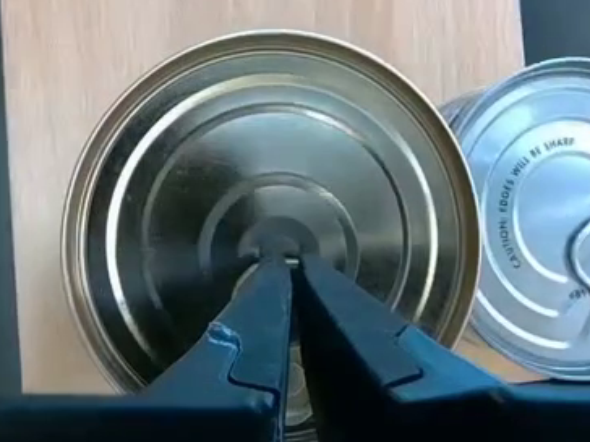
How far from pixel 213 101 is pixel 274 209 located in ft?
0.087

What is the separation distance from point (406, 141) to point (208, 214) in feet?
0.151

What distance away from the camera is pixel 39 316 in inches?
6.76

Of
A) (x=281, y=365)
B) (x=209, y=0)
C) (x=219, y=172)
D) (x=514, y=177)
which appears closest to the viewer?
(x=281, y=365)

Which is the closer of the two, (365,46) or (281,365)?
(281,365)

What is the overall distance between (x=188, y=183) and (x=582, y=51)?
249 mm

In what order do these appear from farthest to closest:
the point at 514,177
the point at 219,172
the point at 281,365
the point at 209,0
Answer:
1. the point at 209,0
2. the point at 514,177
3. the point at 219,172
4. the point at 281,365

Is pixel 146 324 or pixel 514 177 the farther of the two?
pixel 514 177

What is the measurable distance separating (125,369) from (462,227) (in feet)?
0.265

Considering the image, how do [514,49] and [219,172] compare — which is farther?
[514,49]

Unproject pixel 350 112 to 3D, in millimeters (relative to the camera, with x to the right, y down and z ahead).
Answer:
(12, -24, 115)

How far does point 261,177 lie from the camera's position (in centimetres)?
11.3

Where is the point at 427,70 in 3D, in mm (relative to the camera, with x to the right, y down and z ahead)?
(51, -59, 209)

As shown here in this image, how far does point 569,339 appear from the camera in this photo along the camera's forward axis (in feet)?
0.499

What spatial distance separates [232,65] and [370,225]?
0.149 ft

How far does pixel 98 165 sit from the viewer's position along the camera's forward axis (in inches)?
4.21

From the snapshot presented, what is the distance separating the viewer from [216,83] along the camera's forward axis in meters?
0.109

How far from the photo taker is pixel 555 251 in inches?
5.94

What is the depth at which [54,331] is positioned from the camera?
0.172 metres

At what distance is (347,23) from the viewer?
201mm

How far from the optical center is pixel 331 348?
0.079 meters

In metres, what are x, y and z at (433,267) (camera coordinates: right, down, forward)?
(0.030, 0.010, 0.119)

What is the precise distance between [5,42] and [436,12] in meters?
0.163
